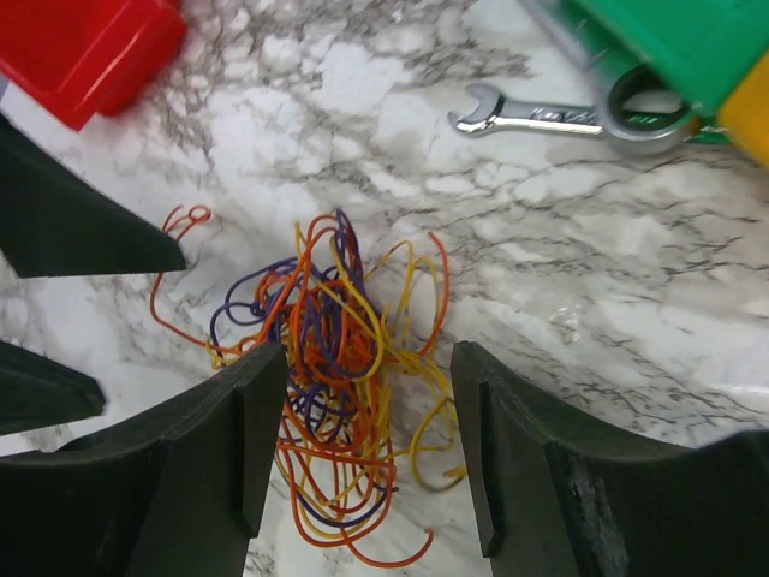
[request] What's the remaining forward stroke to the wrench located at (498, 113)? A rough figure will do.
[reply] 12 centimetres.
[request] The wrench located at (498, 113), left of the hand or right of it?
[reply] Right.
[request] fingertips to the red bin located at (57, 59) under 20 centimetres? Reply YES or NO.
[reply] NO.
